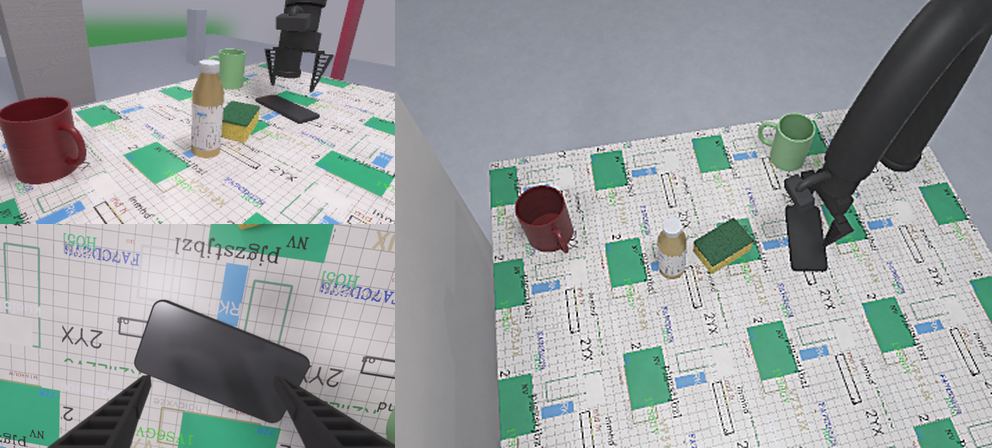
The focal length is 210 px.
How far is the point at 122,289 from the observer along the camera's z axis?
0.184 meters

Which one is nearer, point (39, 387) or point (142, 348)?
point (142, 348)

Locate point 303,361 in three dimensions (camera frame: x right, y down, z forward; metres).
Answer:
(0.089, 0.021, 0.178)

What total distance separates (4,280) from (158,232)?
0.481 feet

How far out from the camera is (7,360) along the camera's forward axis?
205 millimetres

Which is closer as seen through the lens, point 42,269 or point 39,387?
point 42,269

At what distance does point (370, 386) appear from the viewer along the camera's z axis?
0.613ft

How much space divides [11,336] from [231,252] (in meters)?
0.216

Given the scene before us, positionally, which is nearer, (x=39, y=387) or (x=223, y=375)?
(x=223, y=375)

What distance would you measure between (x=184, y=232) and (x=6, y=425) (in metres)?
0.262

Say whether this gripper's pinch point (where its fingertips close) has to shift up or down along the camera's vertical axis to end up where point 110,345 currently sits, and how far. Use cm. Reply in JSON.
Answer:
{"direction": "up", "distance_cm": 2.1}

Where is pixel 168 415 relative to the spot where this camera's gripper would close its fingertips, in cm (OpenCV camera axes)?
(-3.8, 4.8, 6.6)

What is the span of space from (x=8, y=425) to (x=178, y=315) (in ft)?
0.709

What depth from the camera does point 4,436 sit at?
223 mm

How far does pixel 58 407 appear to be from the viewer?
211mm

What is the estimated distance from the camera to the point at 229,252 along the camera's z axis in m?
0.172

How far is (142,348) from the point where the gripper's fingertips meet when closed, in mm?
76

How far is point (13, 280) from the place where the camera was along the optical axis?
18.8cm

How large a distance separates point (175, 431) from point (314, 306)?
0.561ft

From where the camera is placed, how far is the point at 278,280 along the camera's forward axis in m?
0.174

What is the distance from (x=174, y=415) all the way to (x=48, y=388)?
12.6 centimetres

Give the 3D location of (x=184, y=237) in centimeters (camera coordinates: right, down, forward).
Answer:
(-1.1, -8.0, 17.2)

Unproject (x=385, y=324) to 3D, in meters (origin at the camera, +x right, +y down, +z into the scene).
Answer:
(0.156, -0.010, 0.175)

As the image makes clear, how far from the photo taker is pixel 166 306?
176 millimetres
